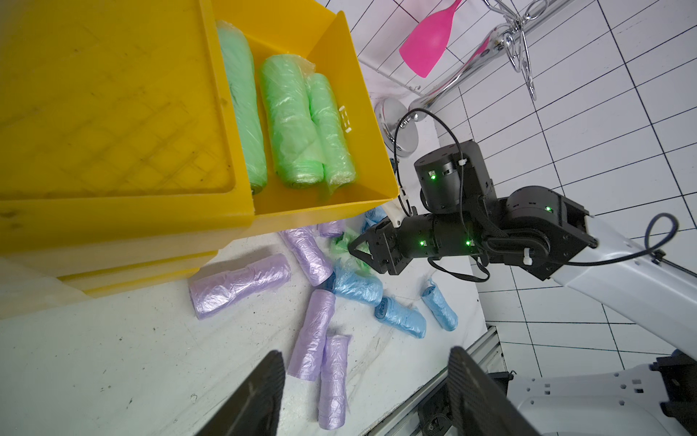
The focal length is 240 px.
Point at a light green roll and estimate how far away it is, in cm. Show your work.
Location: (339, 170)
Edges: (317, 73), (342, 184)
Size in the image = √((342 - 317)² + (184 - 73)²) = 114 px
Real size ≈ 10.5 cm
Distance = focal length × real size / size in the image = 240 × 10.5 / 114 = 22.1 cm
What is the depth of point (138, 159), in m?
0.097
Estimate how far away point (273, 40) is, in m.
0.249
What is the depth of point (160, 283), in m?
0.257
